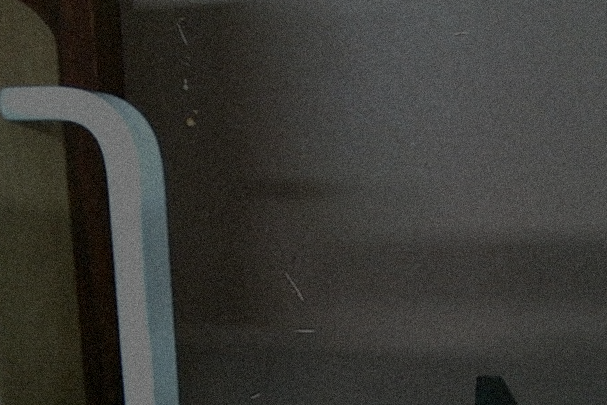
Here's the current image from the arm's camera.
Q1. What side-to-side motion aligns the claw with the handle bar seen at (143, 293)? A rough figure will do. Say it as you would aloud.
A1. left: four centimetres

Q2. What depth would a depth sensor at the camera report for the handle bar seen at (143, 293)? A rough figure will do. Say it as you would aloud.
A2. eleven centimetres

